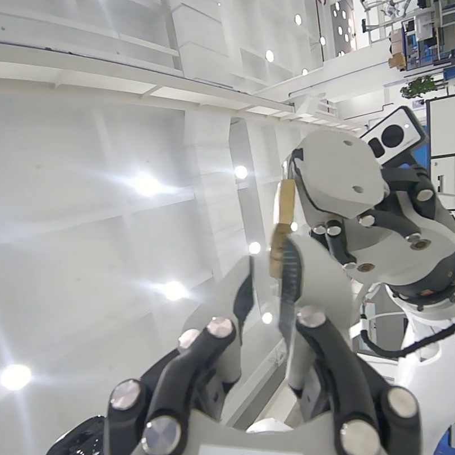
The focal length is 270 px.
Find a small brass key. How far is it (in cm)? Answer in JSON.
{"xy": [276, 252], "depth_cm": 13.3}
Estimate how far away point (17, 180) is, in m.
2.147
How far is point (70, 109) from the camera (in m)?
2.475
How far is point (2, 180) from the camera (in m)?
2.057
